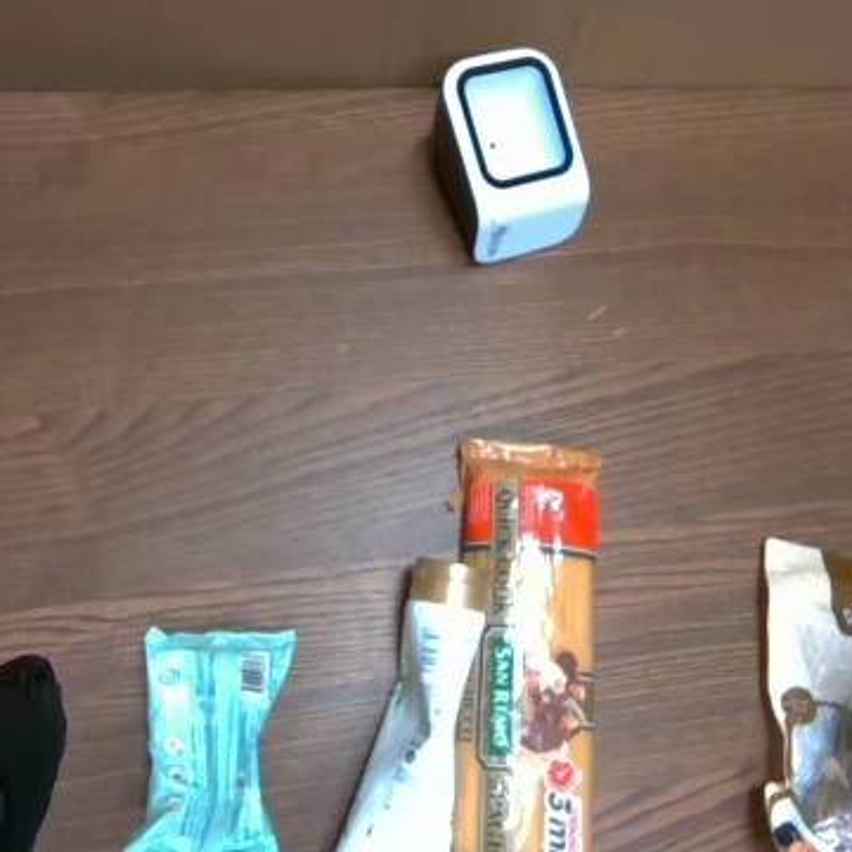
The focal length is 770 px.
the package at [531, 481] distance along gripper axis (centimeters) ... 36.7
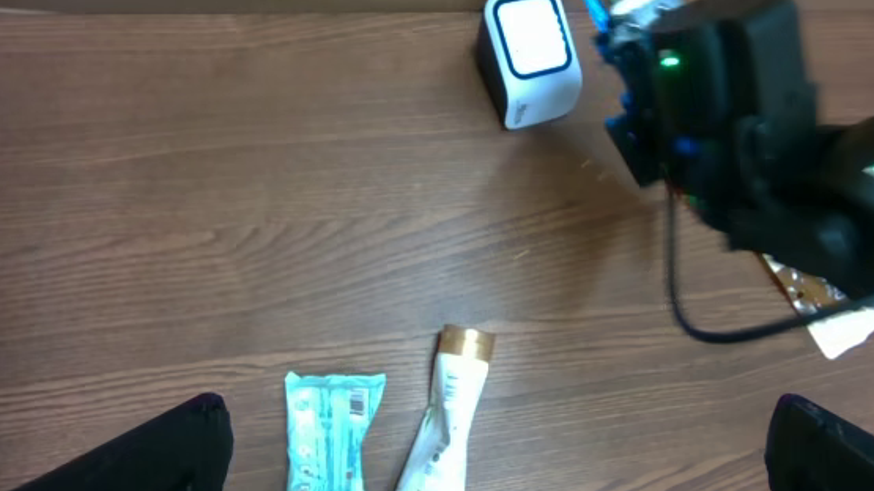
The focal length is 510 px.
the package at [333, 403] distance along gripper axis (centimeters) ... 26.2
